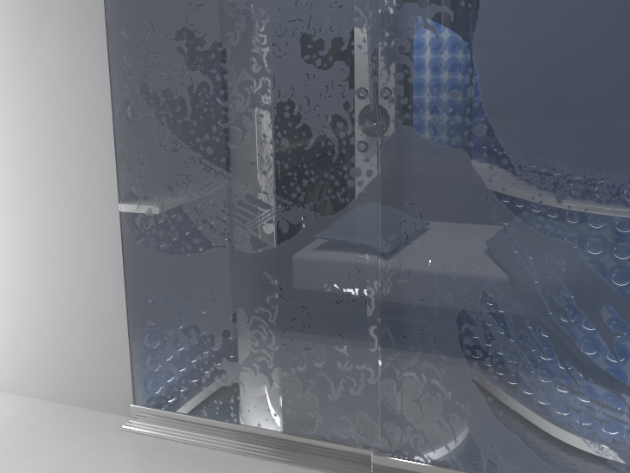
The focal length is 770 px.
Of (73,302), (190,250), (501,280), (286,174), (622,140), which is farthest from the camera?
(73,302)

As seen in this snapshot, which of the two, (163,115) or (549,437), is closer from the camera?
(549,437)

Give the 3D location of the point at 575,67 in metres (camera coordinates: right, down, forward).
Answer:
(0.74, -0.48, 2.20)

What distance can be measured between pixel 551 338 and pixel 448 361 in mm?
334

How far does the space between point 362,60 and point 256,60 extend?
1.21 feet

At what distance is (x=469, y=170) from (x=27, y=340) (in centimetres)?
203

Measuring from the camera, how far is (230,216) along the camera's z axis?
274 centimetres

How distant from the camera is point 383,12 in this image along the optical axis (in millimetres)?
2351

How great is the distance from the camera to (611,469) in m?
2.45

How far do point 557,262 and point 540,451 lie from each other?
627 mm

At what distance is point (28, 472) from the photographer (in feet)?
9.02

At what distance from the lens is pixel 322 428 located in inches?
111

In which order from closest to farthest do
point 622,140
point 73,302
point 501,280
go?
point 622,140 → point 501,280 → point 73,302

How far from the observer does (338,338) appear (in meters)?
2.70

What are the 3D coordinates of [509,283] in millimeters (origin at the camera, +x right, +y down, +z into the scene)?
(599, 145, 2421)

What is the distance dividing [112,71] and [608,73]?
5.49 ft

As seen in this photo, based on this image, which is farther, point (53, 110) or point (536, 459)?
point (53, 110)

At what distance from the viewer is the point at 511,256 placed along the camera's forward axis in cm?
240

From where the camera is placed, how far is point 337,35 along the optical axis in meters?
2.44

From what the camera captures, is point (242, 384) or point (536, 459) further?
point (242, 384)

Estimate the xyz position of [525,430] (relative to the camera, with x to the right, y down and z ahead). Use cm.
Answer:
(67, 62, 252)

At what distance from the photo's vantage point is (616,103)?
2191 mm

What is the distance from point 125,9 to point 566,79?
4.97 feet
